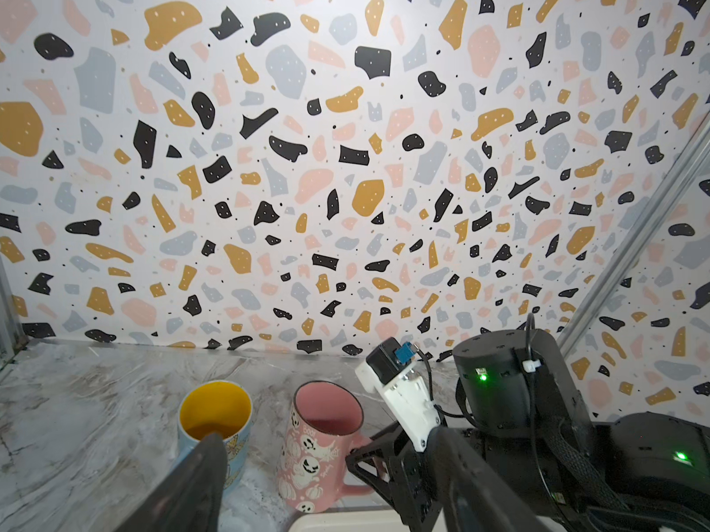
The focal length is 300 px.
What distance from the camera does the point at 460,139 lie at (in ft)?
1.79

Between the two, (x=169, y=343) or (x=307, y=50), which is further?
(x=169, y=343)

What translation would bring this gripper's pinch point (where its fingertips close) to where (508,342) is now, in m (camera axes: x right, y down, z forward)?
(0.123, -0.001, 0.142)

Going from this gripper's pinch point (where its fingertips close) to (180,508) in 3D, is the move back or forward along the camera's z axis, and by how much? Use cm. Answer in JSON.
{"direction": "back", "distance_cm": 2.9}

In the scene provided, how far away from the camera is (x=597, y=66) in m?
0.55

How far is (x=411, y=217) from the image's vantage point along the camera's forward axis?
585 mm

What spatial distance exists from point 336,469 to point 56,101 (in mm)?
563

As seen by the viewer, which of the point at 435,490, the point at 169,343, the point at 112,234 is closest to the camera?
the point at 435,490

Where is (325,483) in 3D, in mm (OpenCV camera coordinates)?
(-35, 239, 339)

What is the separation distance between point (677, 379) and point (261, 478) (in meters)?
0.82

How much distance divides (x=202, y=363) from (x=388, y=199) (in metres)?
0.45

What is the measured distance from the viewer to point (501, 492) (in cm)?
6.6

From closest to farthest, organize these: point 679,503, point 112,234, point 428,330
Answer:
point 679,503 < point 112,234 < point 428,330

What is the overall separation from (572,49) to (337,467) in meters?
0.69

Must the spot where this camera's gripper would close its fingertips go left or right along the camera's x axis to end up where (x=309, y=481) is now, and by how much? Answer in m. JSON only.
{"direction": "left", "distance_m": 0.045}

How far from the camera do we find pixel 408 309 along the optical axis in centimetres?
68.0

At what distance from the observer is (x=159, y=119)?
1.348 feet

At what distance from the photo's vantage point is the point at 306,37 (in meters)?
0.42

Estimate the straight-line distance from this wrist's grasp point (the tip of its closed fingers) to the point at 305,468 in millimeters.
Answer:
295

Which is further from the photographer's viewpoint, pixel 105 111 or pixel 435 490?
pixel 105 111

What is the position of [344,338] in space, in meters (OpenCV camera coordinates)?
(-0.027, 0.156, 0.670)

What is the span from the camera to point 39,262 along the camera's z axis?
1.452ft

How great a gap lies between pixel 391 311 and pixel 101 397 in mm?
541

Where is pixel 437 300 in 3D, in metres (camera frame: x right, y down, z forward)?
(0.183, 0.076, 0.688)

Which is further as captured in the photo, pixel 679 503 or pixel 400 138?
pixel 400 138

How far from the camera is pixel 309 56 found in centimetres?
43.3

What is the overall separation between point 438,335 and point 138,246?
2.131ft
